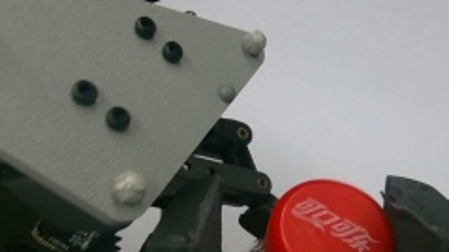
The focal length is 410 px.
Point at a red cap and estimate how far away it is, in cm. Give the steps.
Position in the image: (329, 239)
Opposite edges: (263, 251), (391, 251)
Span in pixels = 391 − 263 = 128 px
Physical span ≈ 3.3 cm
Distance from the camera = focal length × physical span / span in pixels = 410 × 3.3 / 128 = 10.6 cm
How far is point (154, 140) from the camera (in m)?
0.067
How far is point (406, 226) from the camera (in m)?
0.103
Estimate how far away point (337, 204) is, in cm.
11.0
